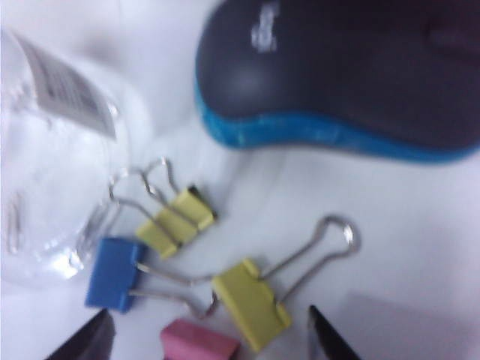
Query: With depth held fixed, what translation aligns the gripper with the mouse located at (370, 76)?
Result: Approximately 4.0 cm to the right and 5.8 cm up.
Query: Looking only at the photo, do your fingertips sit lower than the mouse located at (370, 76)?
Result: Yes.
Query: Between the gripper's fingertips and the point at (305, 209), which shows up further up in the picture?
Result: In the picture, the point at (305, 209) appears further up.
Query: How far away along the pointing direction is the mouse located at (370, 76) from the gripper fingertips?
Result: Estimated 2.6 cm.
